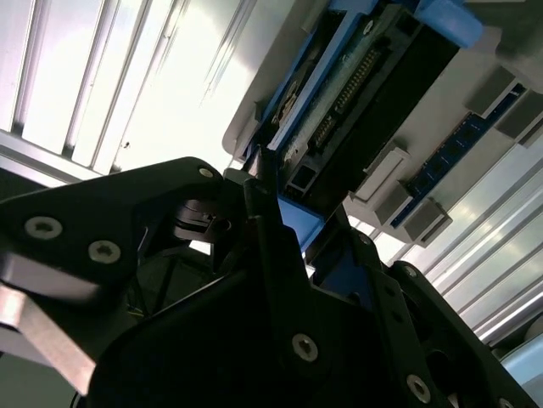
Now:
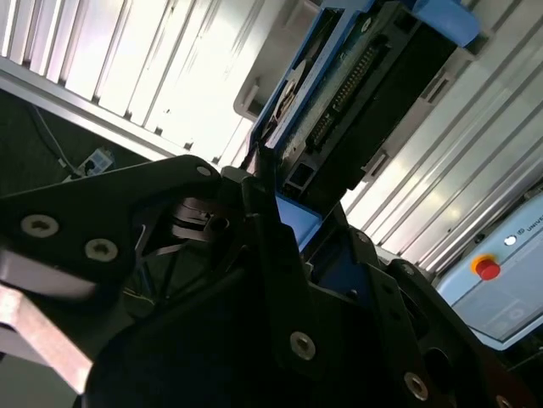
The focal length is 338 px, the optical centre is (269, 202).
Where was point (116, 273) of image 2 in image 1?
on the gripper
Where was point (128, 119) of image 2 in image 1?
[68, 157]
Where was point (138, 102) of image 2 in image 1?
[82, 133]
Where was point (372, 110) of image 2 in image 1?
moved
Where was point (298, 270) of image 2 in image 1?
on the gripper
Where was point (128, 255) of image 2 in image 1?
on the gripper
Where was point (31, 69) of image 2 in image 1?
out of view
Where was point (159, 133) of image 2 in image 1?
hidden
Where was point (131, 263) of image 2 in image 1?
on the gripper
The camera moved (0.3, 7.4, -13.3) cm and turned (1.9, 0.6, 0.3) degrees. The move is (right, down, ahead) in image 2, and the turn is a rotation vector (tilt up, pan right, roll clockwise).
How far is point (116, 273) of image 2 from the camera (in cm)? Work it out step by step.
In image 1: it moves with the camera, so can't triangulate
Depth: about 6.4 cm
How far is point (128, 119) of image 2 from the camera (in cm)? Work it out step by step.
In image 1: (68, 157)
Lens distortion: small
Corrected for the turn = (68, 157) rotated by (-1.9, -0.6, -0.3) degrees = (64, 169)
Disparity in x = 64 - 128 = -64 px
Pixels from centre = 64 - 269 = -205 px
Depth = (focal length * move right - pixels from centre * move ahead) / disparity = (338 * 0.3 - (-205) * (-13.3)) / (-64) = (101.4 - 2726.5) / (-64) = -2625.1 / (-64) = 41.0 cm
